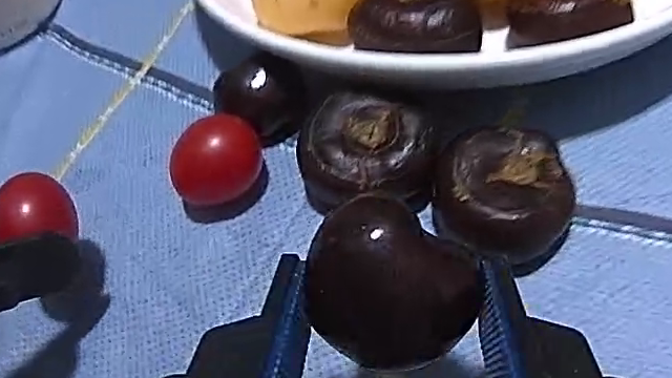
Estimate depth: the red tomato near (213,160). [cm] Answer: 19.3cm
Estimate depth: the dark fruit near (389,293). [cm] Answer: 11.2cm
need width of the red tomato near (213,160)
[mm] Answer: 31mm
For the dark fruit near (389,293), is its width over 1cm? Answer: yes
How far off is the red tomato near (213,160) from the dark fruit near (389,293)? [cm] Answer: 9.9cm
